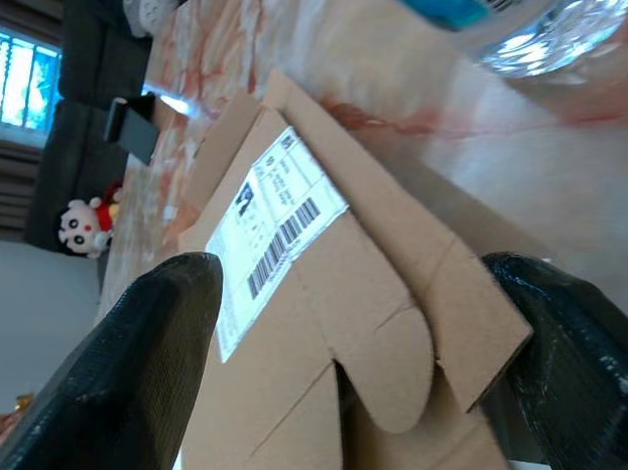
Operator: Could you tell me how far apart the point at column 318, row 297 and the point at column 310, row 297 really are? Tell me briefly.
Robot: ~0.4 cm
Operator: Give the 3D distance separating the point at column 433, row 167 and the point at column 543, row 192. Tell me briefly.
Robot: Around 4.4 cm.
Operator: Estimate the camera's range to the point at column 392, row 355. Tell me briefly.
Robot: Its depth is about 9.5 cm.
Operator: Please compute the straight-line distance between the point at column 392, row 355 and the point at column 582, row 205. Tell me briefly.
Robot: It's about 6.8 cm.
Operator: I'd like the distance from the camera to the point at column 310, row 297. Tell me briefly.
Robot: 13.6 cm or so.
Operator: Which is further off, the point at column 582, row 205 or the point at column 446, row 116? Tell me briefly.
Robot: The point at column 446, row 116 is the farther one.
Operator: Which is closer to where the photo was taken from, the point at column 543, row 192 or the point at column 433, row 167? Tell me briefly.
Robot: The point at column 543, row 192 sits closer.
